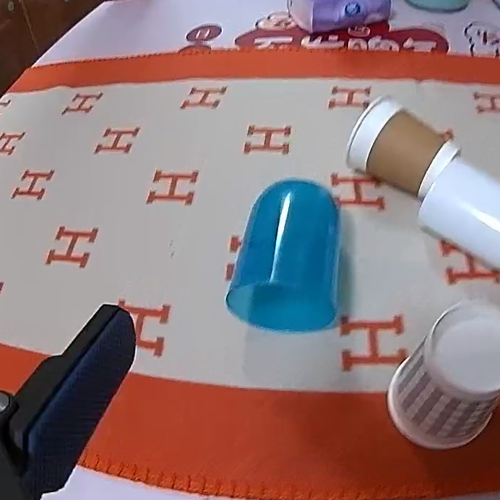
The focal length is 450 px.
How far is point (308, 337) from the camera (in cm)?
29.8
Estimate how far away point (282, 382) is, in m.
0.27
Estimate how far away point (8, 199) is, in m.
0.40
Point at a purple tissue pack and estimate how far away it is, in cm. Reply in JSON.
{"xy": [337, 2], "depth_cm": 60.6}
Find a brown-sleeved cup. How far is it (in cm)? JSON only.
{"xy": [402, 147], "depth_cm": 36.4}
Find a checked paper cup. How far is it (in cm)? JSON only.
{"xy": [453, 374], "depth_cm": 19.6}
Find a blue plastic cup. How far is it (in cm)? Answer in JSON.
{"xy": [287, 259], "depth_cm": 27.8}
